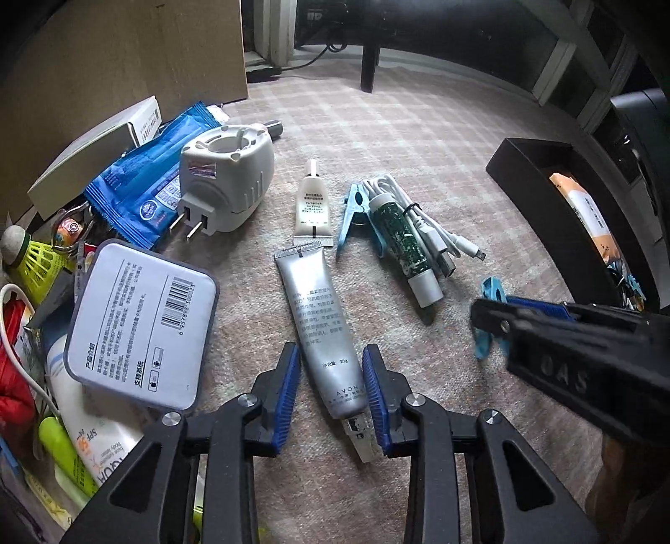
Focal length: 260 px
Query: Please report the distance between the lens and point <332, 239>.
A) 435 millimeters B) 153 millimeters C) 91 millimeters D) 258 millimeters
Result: B
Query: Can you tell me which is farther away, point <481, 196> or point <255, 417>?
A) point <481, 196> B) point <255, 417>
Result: A
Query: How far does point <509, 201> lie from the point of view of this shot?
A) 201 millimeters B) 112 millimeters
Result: A
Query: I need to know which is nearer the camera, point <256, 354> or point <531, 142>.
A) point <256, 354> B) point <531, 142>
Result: A
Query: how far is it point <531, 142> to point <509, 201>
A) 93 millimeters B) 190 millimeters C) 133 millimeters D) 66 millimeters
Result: A
